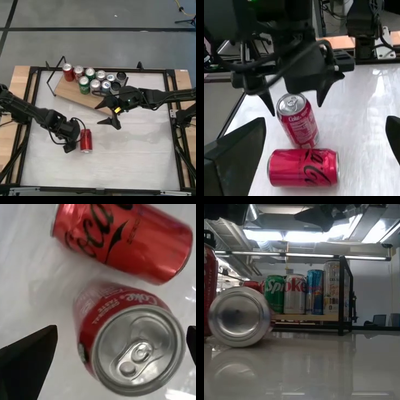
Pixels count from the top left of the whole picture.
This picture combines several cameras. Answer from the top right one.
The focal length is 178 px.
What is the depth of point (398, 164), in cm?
32.5
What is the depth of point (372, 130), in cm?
38.2
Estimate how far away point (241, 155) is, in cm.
7.9
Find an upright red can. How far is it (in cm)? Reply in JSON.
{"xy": [296, 127], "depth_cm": 30.3}
